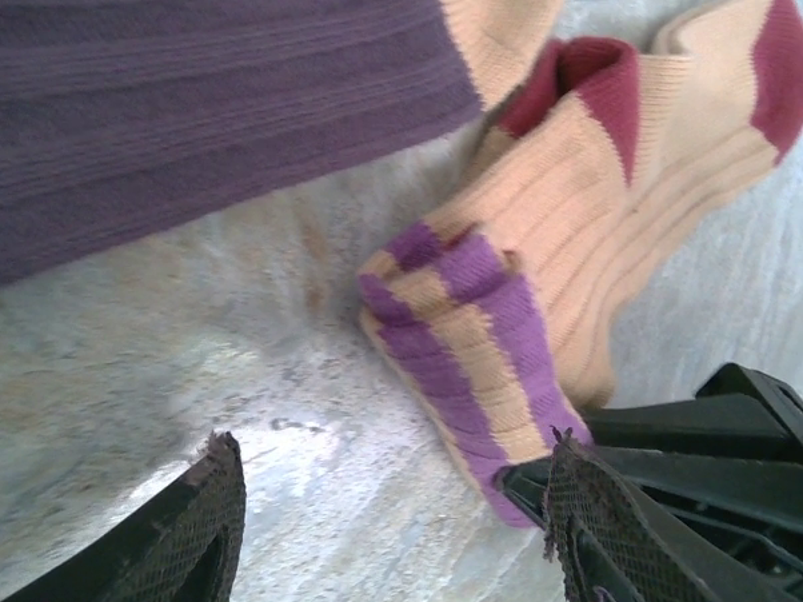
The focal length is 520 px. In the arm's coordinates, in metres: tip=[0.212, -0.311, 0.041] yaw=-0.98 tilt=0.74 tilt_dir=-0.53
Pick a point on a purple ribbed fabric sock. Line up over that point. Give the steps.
Purple ribbed fabric sock: at (166, 103)
Going straight down, the gripper lands at: (304, 413)
Offset right in the image ≈ -0.029 m
Offset up in the image ≈ 0.064 m
Image right, in the arm's axes = (cos(yaw), sin(yaw)) = (cos(-0.98), sin(-0.98)) = (0.557, -0.830)
Image up, in the arm's axes = (-sin(yaw), cos(yaw)) = (0.830, 0.557)
Move = offset right * image right + offset up * image up = -0.029 * (0.557, -0.830) + 0.064 * (0.830, 0.557) = (0.037, 0.060) m
Goal = tip + move = (0.212, -0.311) + (0.037, 0.060) = (0.249, -0.251) m
Length of the move = sqrt(0.037^2 + 0.060^2) = 0.070 m
Lined up before moving (within 0.02 m)? 0.070 >= 0.02, so no
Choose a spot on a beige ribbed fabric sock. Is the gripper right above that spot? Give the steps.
Beige ribbed fabric sock: at (634, 195)
Going straight down, the gripper lands at: (304, 413)
Offset right in the image ≈ 0.119 m
Offset up in the image ≈ 0.048 m
Image right, in the arm's axes = (cos(yaw), sin(yaw)) = (cos(-0.98), sin(-0.98)) = (0.557, -0.830)
Image up, in the arm's axes = (-sin(yaw), cos(yaw)) = (0.830, 0.557)
Move = offset right * image right + offset up * image up = 0.119 * (0.557, -0.830) + 0.048 * (0.830, 0.557) = (0.106, -0.072) m
Goal = tip + move = (0.212, -0.311) + (0.106, -0.072) = (0.318, -0.383) m
Length of the move = sqrt(0.106^2 + (-0.072)^2) = 0.128 m
Lined up (within 0.02 m)? 0.128 >= 0.02, so no
